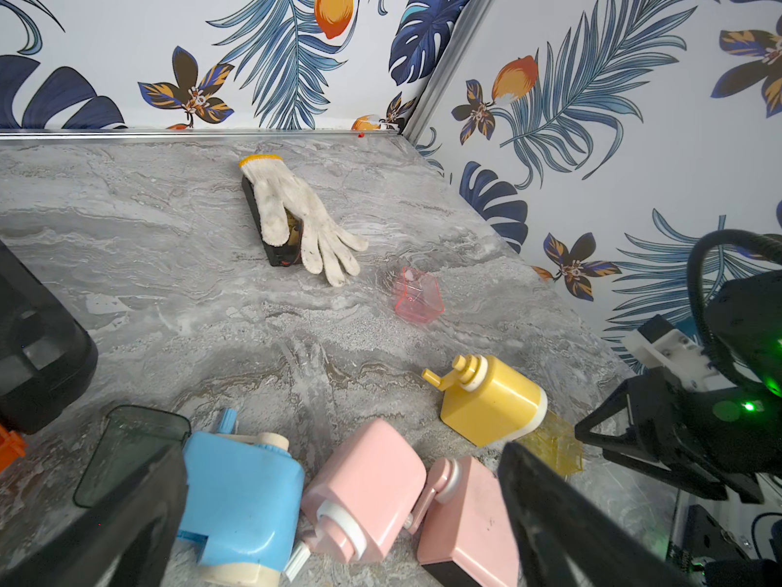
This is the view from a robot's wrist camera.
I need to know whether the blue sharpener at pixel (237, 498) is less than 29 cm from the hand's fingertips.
yes
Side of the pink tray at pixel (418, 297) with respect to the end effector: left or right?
right
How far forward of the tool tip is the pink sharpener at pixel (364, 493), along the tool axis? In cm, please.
~6.3 cm
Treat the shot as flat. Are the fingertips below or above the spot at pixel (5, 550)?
above
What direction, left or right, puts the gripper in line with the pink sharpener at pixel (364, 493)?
right
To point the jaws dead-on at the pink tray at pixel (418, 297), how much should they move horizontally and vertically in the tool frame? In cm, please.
10.3 cm to the right / 13.7 cm down
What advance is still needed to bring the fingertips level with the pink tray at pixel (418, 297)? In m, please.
~0.327 m
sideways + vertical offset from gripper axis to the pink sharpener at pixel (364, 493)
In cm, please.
1.3 cm to the right / 11.6 cm down
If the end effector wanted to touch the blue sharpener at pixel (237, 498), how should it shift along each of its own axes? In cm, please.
6.3 cm to the left / 11.1 cm down / 5.7 cm forward
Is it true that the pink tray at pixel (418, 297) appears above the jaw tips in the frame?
yes
